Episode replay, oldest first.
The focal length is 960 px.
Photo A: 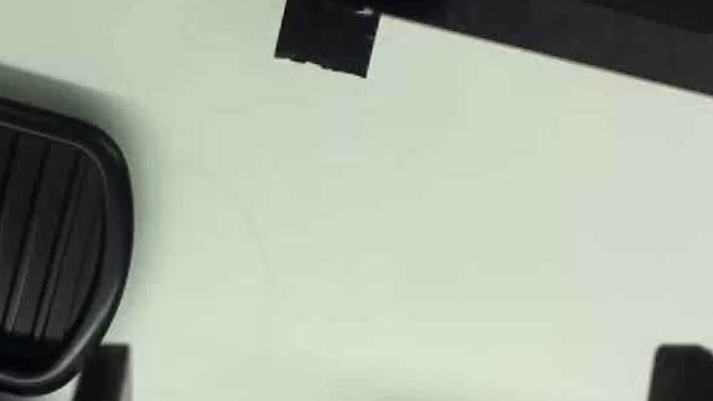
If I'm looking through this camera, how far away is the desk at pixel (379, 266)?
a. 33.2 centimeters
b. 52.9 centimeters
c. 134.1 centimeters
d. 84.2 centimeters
b. 52.9 centimeters
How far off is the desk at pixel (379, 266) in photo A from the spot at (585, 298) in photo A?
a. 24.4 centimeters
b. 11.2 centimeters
b. 11.2 centimeters
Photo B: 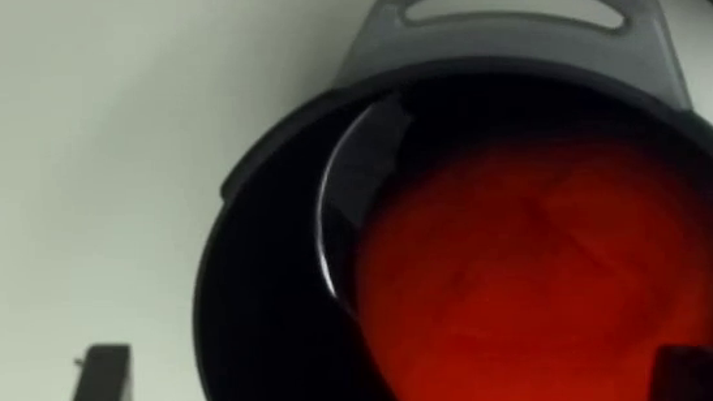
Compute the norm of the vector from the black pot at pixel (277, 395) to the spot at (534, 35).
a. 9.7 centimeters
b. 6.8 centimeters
a. 9.7 centimeters
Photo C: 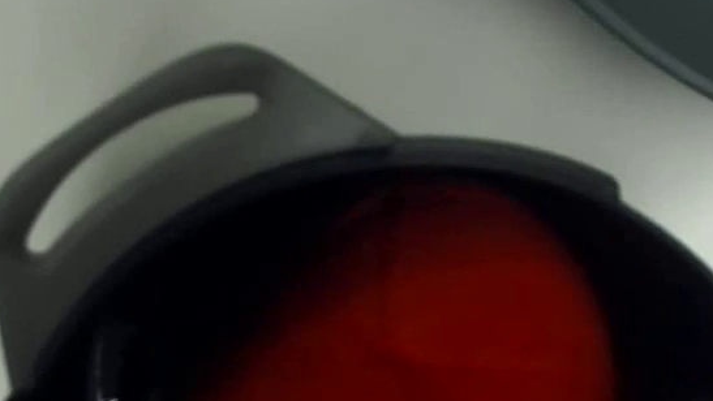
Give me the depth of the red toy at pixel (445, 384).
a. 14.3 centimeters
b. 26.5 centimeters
a. 14.3 centimeters
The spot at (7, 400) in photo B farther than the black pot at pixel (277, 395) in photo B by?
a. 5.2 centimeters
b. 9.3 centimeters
b. 9.3 centimeters
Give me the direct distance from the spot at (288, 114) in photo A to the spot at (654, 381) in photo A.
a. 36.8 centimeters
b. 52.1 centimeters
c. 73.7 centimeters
a. 36.8 centimeters
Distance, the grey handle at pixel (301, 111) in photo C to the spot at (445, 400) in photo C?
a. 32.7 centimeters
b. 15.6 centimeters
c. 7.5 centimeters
c. 7.5 centimeters
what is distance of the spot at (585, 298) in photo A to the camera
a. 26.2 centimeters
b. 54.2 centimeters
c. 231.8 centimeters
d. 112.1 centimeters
b. 54.2 centimeters
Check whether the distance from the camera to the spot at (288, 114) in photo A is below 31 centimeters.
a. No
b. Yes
a. No
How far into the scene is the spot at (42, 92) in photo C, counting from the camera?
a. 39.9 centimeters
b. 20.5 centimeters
b. 20.5 centimeters
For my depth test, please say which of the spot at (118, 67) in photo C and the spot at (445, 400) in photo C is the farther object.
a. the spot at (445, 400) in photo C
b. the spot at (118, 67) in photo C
b. the spot at (118, 67) in photo C
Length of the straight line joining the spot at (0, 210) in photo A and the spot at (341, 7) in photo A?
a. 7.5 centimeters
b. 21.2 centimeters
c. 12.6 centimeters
b. 21.2 centimeters
